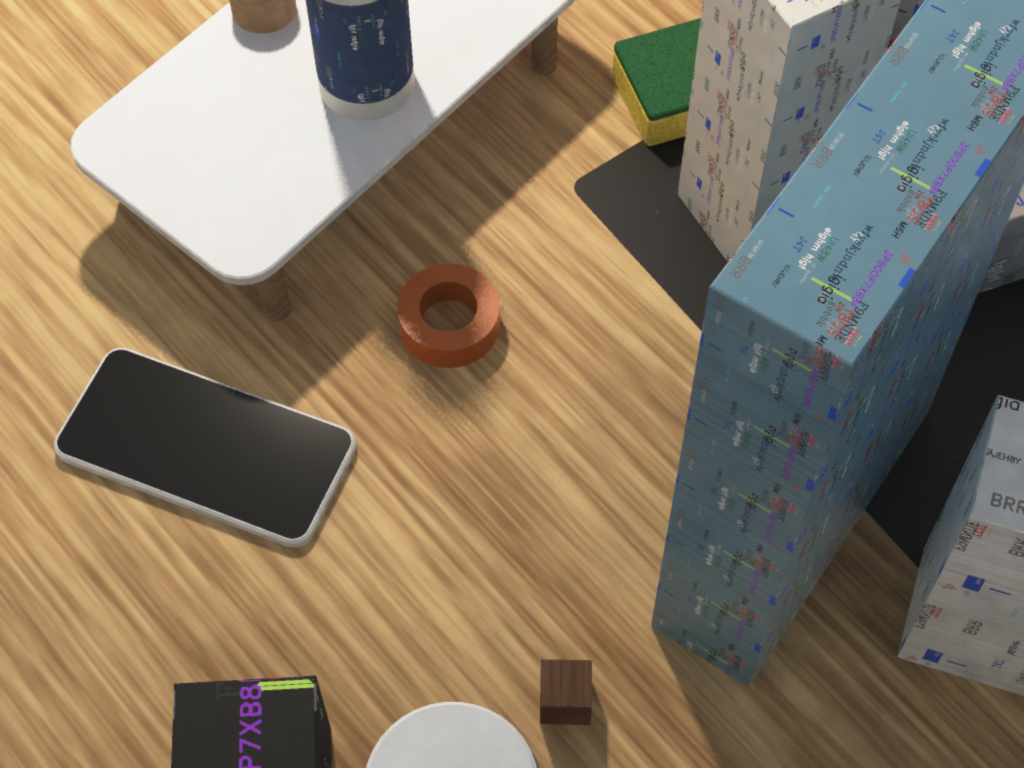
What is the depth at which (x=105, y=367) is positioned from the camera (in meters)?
0.97

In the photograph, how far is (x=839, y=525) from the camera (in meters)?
0.86

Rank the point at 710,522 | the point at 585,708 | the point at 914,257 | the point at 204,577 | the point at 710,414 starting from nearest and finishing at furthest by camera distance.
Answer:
1. the point at 914,257
2. the point at 710,414
3. the point at 710,522
4. the point at 585,708
5. the point at 204,577

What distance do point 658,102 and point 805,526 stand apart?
370 mm

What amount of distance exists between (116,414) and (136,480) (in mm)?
42

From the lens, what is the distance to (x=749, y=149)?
0.92 meters

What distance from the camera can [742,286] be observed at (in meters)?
0.62

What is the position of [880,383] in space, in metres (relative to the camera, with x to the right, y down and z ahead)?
(0.146, 0.000, 0.704)

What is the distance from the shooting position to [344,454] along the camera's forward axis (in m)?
0.94

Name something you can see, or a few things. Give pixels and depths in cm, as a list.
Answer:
- cube (566, 692): 86.0 cm

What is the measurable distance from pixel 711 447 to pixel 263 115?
38.4cm

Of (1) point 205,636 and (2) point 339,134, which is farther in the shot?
(2) point 339,134

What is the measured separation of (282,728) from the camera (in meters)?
0.80

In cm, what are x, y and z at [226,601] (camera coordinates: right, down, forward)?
(-14.6, 11.1, 91.1)

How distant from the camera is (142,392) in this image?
962 millimetres

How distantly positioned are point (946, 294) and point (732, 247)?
262 mm

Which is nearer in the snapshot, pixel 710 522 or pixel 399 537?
pixel 710 522

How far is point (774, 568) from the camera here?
765 millimetres
